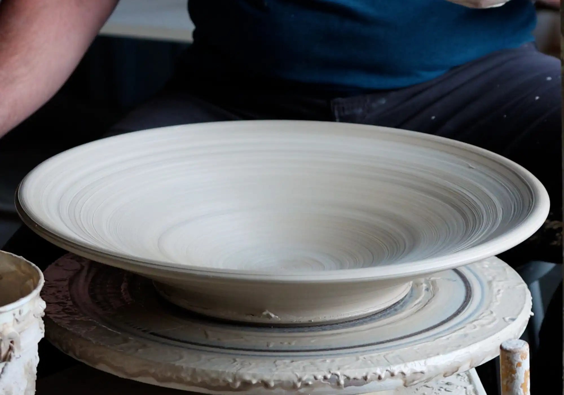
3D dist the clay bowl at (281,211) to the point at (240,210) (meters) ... 0.035
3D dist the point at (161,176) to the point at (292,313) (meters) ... 0.200
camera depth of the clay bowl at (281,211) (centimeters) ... 86.9
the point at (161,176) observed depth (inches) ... 33.9
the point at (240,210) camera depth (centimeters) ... 86.4
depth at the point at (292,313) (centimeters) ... 72.3
